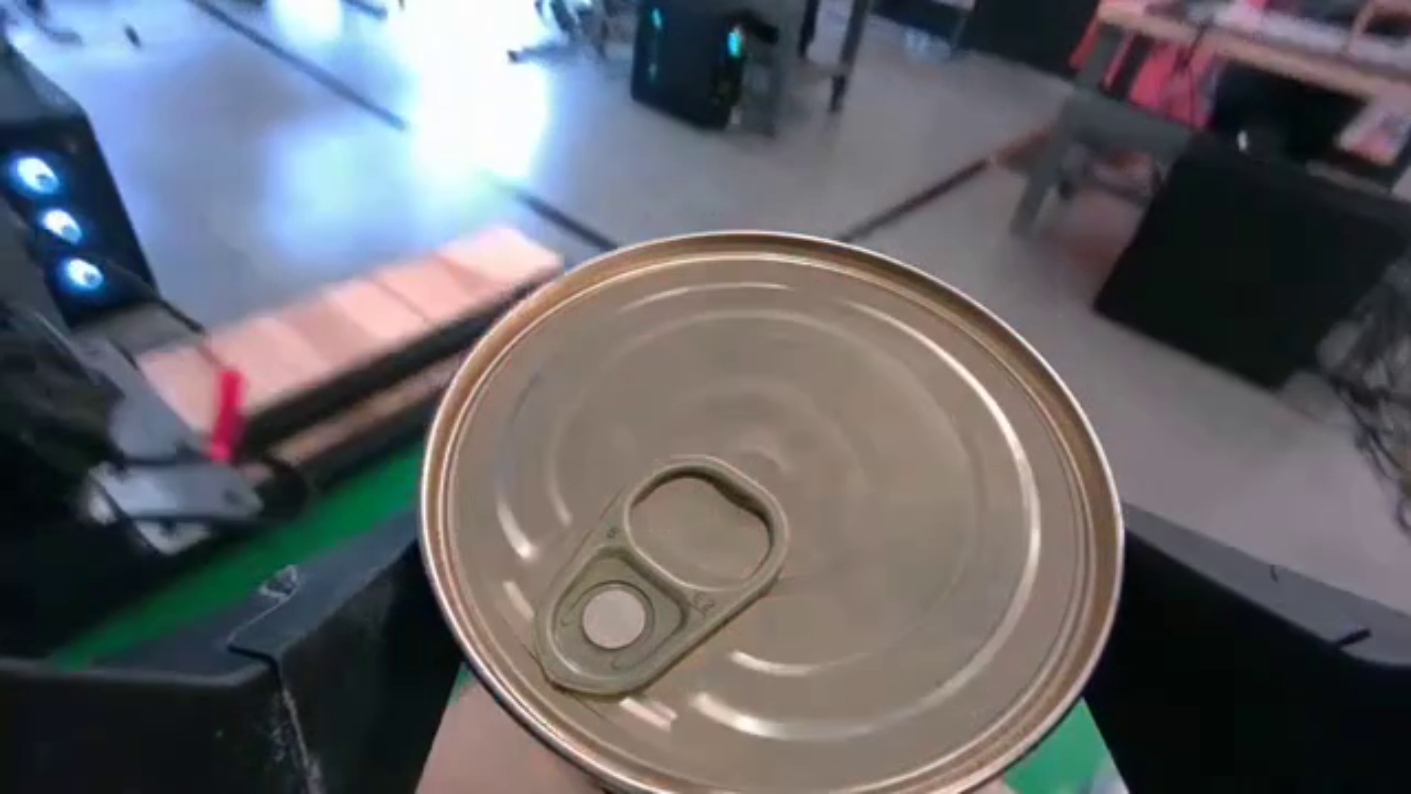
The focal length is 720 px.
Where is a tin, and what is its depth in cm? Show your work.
Position in the image: (772, 519)
Opposite edges: (422, 511), (1118, 511)
Size in pixels = 1118 − 422 = 696 px
True size ≈ 8.4 cm
Depth = focal length × true size ÷ size in pixels = 720 × 8.4 ÷ 696 = 8.7 cm
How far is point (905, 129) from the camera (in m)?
3.568
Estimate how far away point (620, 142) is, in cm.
300.1
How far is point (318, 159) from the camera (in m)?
2.531
